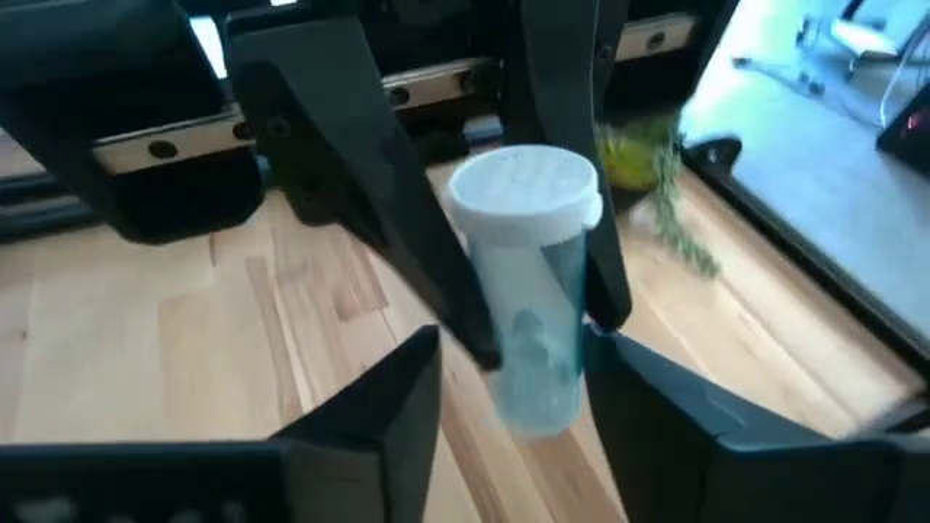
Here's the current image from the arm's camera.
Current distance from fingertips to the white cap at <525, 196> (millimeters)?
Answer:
Approximately 44 mm.
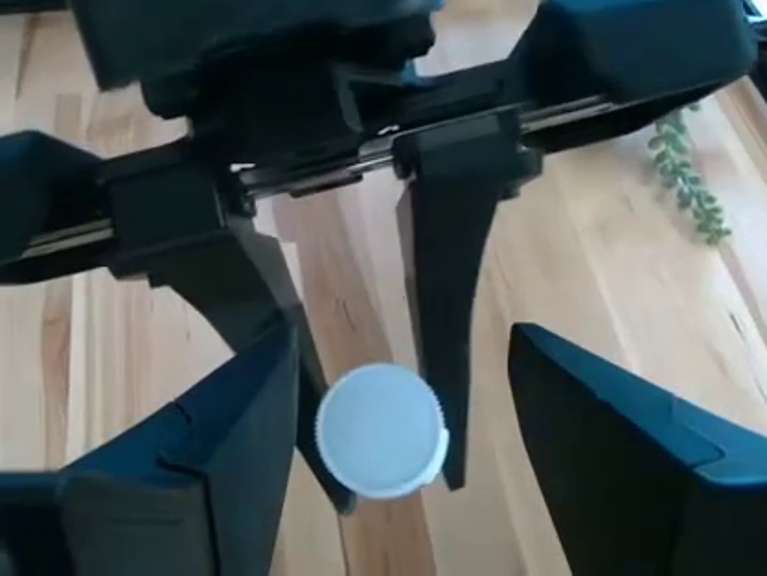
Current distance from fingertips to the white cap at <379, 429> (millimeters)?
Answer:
Approximately 24 mm.
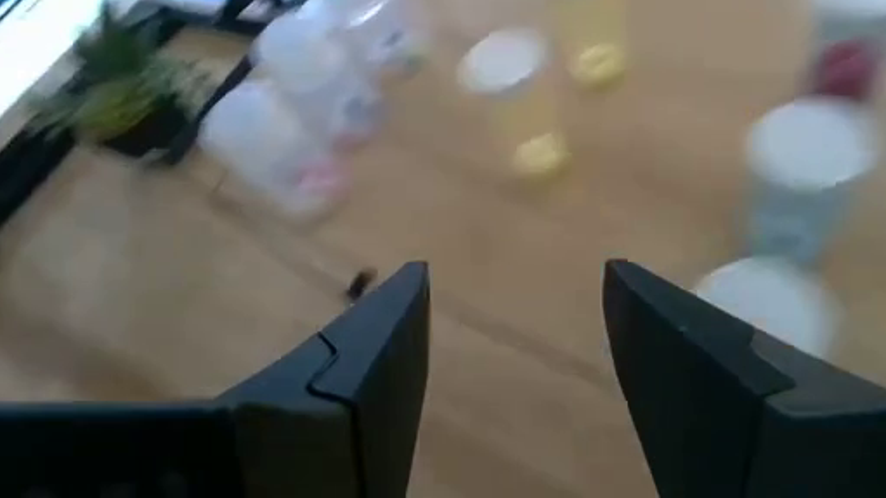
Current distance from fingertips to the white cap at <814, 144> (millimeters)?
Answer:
Approximately 86 mm.
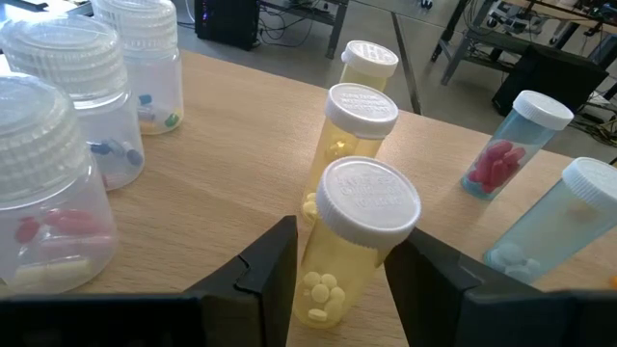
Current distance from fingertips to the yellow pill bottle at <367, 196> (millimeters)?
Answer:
Approximately 39 mm.
